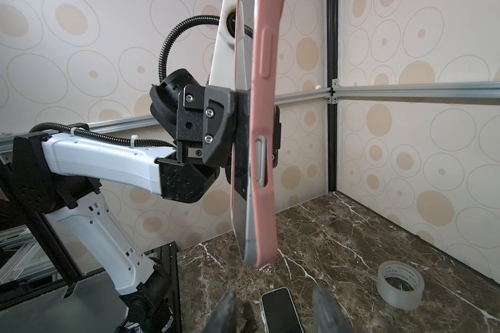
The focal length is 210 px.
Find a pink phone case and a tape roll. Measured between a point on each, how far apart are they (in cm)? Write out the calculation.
Pink phone case: pixel (267, 236), depth ≈ 9.9 cm
Tape roll: pixel (405, 300), depth ≈ 47.4 cm
Gap across the image ≈ 37.5 cm
Depth gap = 47.4 - 9.9 = 37.5 cm
Distance = sqrt(gap across the image^2 + depth gap^2) = sqrt(37.5^2 + 37.5^2) = 53.0 cm
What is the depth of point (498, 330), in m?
0.428
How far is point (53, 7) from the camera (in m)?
0.485
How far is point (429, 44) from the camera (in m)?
0.547
